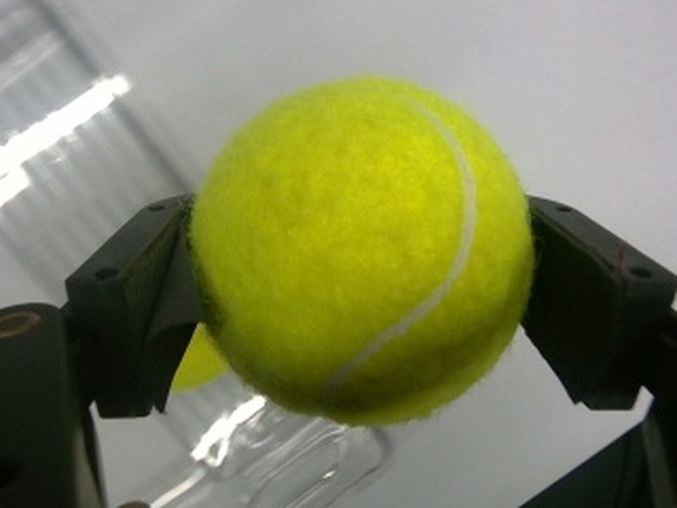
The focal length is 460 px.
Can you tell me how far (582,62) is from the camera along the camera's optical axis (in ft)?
0.765

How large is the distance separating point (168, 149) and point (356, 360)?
0.176 m

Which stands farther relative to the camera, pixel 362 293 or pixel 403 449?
pixel 403 449

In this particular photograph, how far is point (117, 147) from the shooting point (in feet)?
0.709

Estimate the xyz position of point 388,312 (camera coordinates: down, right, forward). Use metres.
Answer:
(0.010, 0.008, 0.078)

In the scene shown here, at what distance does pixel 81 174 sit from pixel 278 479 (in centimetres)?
18.5

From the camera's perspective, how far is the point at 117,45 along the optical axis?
211 millimetres

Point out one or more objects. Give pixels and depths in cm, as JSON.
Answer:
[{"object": "tennis ball", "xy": [362, 248], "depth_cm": 7.8}]

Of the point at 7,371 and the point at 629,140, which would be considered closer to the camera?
the point at 7,371

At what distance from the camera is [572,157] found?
239 mm

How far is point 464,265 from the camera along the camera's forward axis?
0.265ft

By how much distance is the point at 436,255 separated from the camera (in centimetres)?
7.9

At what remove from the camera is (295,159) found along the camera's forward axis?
8.6 cm

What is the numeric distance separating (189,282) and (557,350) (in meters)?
0.075

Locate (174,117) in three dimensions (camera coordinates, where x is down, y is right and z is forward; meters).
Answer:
(-0.065, -0.078, 0.217)

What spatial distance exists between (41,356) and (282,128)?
0.186 ft

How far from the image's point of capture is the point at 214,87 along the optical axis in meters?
0.218

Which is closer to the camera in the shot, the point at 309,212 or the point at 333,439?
the point at 309,212
